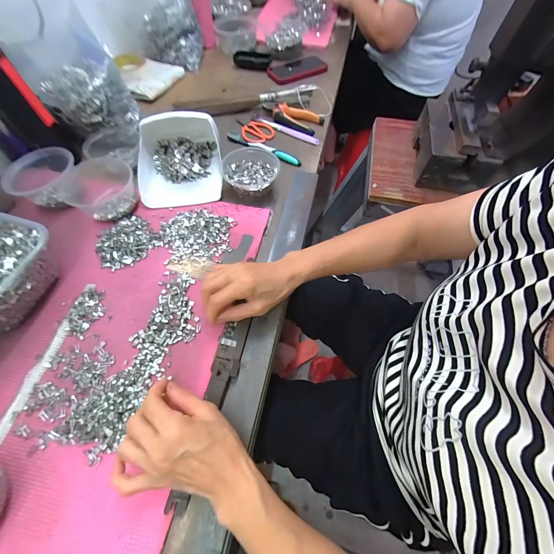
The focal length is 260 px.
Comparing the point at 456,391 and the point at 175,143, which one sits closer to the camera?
the point at 456,391

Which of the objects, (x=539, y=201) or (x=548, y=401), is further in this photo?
(x=539, y=201)

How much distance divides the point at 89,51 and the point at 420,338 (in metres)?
0.73

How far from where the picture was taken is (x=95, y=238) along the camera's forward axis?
438mm

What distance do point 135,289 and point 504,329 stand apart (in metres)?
0.44

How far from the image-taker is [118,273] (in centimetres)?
41.0

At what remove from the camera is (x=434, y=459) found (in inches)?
8.69

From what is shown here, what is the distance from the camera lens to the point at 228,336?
1.157 ft

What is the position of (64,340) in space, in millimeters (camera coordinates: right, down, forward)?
(-293, 87, 359)

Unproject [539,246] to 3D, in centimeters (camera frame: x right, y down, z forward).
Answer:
(21.8, -2.5, 21.6)

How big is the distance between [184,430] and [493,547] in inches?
9.43

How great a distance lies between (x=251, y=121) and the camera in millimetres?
617

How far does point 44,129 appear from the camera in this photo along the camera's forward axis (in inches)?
18.58

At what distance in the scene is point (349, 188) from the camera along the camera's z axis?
2.904 ft

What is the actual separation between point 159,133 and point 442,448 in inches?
25.49

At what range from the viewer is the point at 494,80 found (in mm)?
444

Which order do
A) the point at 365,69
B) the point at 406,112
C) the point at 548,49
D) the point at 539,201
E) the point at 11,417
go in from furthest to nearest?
the point at 406,112 > the point at 365,69 > the point at 548,49 > the point at 11,417 > the point at 539,201

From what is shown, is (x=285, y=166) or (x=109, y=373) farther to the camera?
(x=285, y=166)

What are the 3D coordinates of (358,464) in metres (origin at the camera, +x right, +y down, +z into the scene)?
(0.131, 0.300, 0.417)

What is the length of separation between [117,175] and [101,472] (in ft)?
1.60

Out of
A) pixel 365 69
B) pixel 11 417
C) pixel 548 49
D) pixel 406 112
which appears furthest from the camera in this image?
pixel 406 112

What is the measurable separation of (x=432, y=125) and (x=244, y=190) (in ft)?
1.41

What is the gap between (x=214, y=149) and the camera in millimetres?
543
